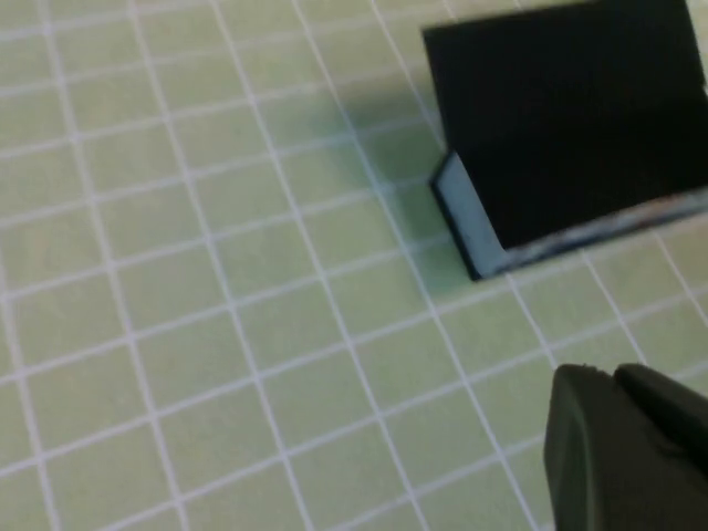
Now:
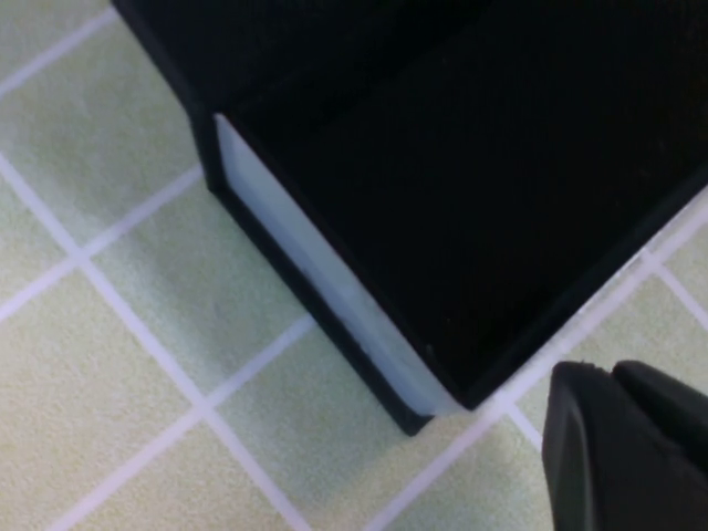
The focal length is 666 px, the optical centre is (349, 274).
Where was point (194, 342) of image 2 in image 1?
[406, 218]
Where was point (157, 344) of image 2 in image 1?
[393, 215]
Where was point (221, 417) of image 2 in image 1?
[410, 246]
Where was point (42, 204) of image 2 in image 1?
[365, 157]
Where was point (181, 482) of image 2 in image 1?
[391, 261]
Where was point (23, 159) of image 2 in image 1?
[362, 140]
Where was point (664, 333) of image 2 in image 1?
[585, 274]
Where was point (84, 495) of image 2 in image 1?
[357, 254]
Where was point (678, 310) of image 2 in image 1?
[593, 268]
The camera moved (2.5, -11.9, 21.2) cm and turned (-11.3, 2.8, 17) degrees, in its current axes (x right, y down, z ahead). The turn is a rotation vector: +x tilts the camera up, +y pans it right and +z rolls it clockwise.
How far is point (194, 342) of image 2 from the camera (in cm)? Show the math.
Match in image 1: (406, 218)
Lens distortion: small
Without the rotation = (406, 218) rotated by (11.3, -2.8, -17) degrees = (336, 74)
Shift in y = 74 - 342 = -268 px
Pixels from centre = 74 - 274 = -200 px
Depth = (focal length · move down - pixels from centre · move ahead) / shift = (666 · (-11.9) - (-200) · 21.2) / (-268) = (-7925.4 - (-4240)) / (-268) = -3685.4 / (-268) = 13.8 cm
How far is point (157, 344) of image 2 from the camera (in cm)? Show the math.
Match in image 1: (393, 215)
Lens distortion: small
Without the rotation = (393, 215) rotated by (11.3, -2.8, -17) degrees = (322, 75)
Shift in y = 75 - 344 = -269 px
Pixels from centre = 75 - 274 = -199 px
Depth = (focal length · move down - pixels from centre · move ahead) / shift = (666 · (-11.9) - (-199) · 21.2) / (-269) = (-7925.4 - (-4218.8)) / (-269) = -3706.6 / (-269) = 13.8 cm
